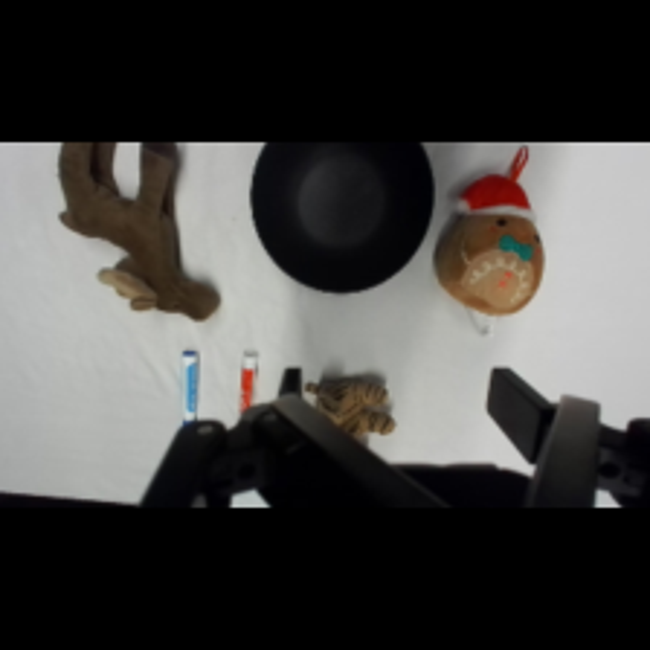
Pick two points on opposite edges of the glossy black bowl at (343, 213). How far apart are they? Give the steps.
Actual size ≈ 17.5 cm
Opposite edges: (253, 217), (430, 217)
Size in pixels = 430 − 253 = 177 px
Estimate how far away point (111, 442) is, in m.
0.496
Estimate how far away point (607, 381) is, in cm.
45.8
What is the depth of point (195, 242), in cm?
40.7
